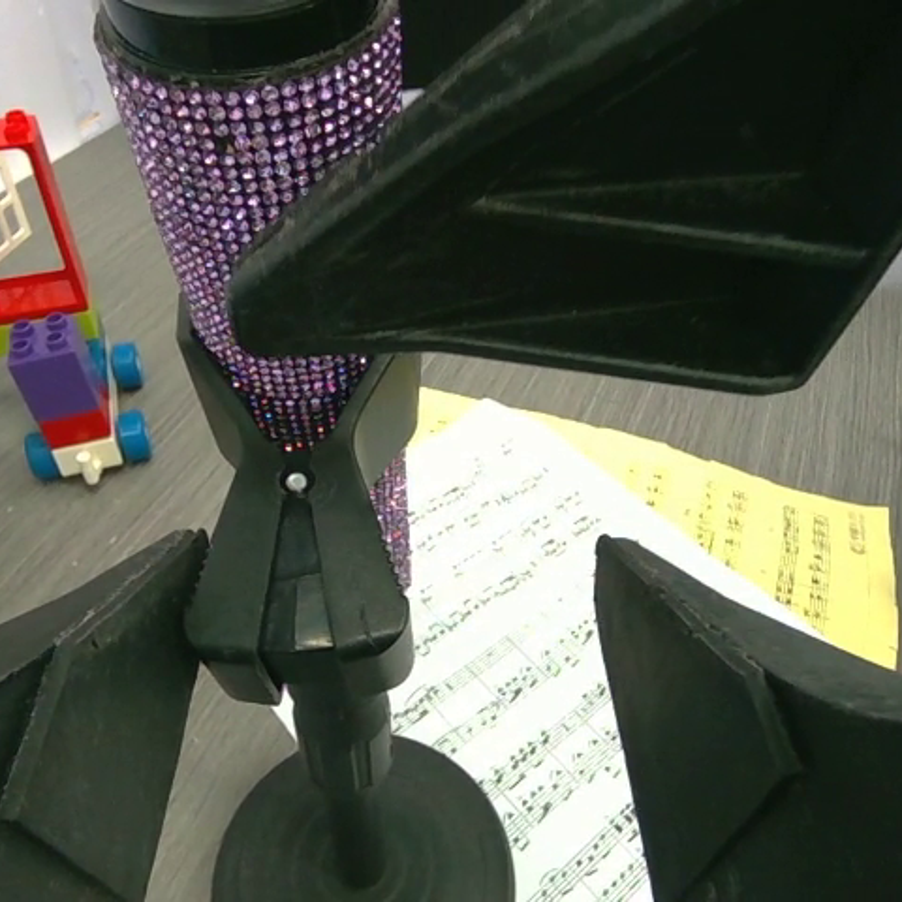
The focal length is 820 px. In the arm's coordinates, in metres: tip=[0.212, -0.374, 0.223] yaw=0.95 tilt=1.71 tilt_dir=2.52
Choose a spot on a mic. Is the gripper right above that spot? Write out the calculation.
Mic: pixel (258, 83)
Going straight down, the gripper lands at: (401, 553)
Error right in the picture ≈ -0.015 m
Error up in the picture ≈ 0.003 m
Picture right, in the arm's axes = (cos(yaw), sin(yaw)) = (cos(0.95), sin(0.95)) = (0.582, 0.813)
Picture up, in the arm's axes = (-sin(yaw), cos(yaw)) = (-0.813, 0.582)
Move = error right · picture right + error up · picture up = -0.015 · (0.582, 0.813) + 0.003 · (-0.813, 0.582) = (-0.011, -0.010) m
New position = tip + move = (0.212, -0.374) + (-0.011, -0.010) = (0.201, -0.384) m
Distance to move = √((-0.011)² + (-0.010)²) = 0.015 m
Lined up (within 0.02 m)? 0.015 < 0.02, so yes
